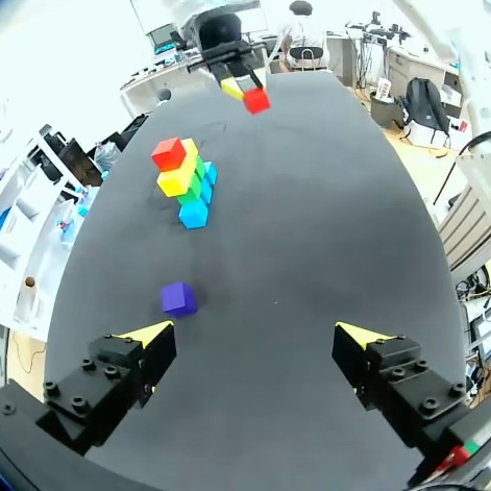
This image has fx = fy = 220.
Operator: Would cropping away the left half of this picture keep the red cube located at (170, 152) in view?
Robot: no
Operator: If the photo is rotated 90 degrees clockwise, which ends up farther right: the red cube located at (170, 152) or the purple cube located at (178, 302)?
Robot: the red cube
